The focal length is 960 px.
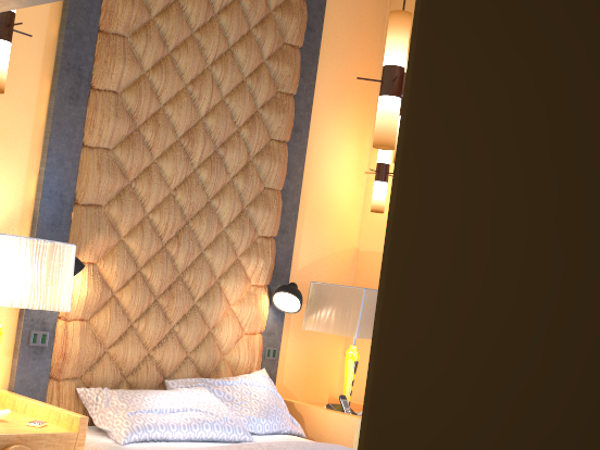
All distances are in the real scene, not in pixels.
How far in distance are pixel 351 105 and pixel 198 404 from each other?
2453 mm

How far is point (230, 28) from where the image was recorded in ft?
17.9

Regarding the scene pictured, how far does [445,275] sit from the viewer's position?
0.51m

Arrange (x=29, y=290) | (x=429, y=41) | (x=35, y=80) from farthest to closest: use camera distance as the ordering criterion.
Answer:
(x=35, y=80), (x=29, y=290), (x=429, y=41)

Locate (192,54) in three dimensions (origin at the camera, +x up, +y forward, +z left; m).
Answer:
(0.93, 5.23, 0.58)

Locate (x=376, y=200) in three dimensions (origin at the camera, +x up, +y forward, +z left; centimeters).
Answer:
(16, 625, -49)

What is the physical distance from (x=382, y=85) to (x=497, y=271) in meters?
3.33

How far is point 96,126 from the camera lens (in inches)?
188

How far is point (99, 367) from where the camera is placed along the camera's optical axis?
4.87 meters

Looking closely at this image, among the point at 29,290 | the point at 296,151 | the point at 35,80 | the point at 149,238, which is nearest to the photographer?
the point at 29,290

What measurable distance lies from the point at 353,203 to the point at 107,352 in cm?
226

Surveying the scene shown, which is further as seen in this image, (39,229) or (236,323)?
(236,323)

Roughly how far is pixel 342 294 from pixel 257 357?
0.64 metres

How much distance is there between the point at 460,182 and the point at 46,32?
4.42 metres

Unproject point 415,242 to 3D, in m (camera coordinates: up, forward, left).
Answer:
(-0.01, 0.53, -0.06)

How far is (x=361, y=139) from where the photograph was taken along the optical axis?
21.5 feet

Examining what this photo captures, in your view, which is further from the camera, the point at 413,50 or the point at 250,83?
the point at 250,83

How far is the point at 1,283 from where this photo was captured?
3.86 meters

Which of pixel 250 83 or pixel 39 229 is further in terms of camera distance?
pixel 250 83

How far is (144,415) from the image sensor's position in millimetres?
4614

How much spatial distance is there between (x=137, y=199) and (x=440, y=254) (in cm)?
460

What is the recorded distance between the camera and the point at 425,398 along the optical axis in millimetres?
509

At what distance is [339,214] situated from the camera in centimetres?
644
